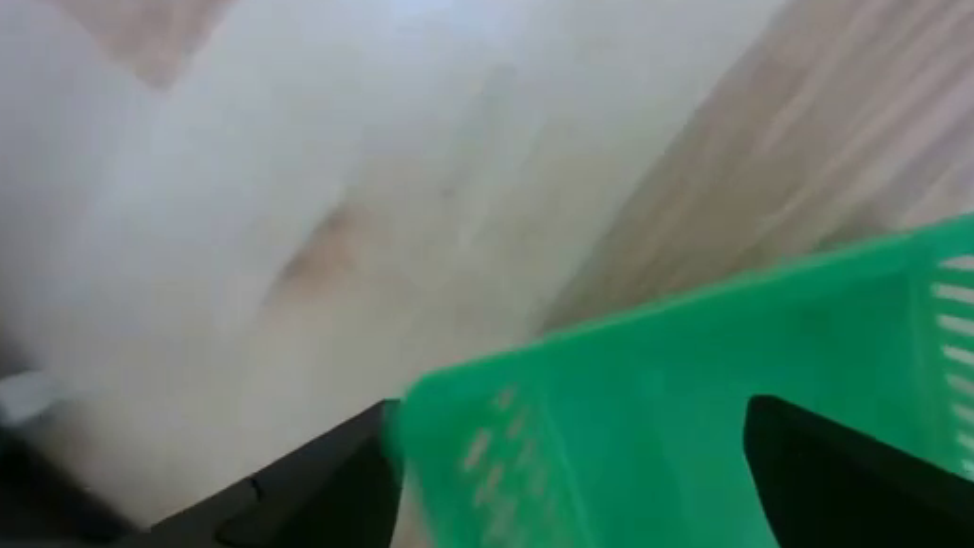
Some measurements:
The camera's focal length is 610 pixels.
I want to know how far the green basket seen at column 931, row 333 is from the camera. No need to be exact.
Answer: roughly 6 inches
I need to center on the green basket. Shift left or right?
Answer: right
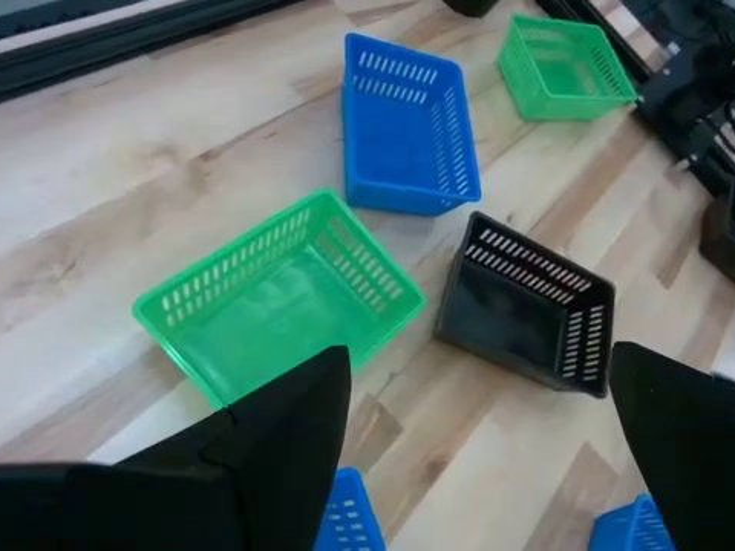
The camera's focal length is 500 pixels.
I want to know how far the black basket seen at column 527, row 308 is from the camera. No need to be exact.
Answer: roughly 19 inches
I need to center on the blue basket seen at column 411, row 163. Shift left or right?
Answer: left
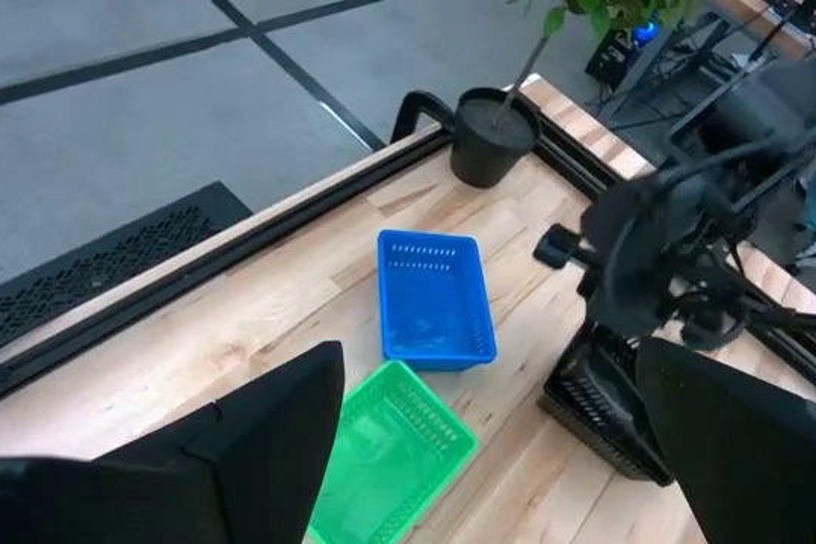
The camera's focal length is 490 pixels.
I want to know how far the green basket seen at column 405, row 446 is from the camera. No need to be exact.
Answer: roughly 19 inches
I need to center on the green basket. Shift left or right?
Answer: left
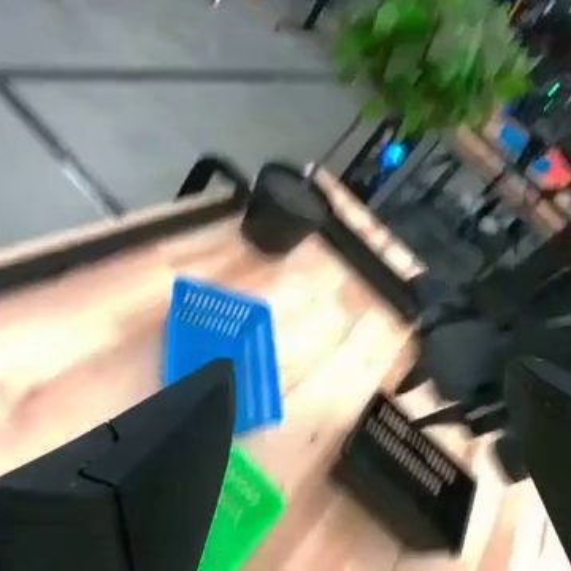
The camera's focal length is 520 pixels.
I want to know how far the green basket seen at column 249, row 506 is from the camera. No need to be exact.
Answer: roughly 17 inches
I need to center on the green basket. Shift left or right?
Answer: left
